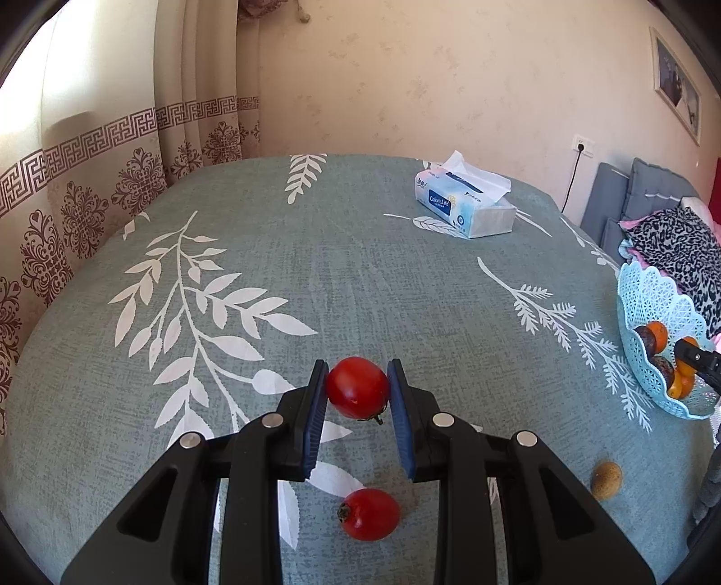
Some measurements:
Counting pixel columns from the left edge, does the red tomato near (358,387) sit in a higher-numbered column than the tissue pack?
Answer:
no
Explaining to a person looking back at the camera: is the red tomato near (358,387) on their left or right relative to the tissue pack?
Answer:
right
Moving straight from the camera at a steady speed, which of the red tomato near (358,387) or the tissue pack would be reached sooner?
Answer:
the red tomato
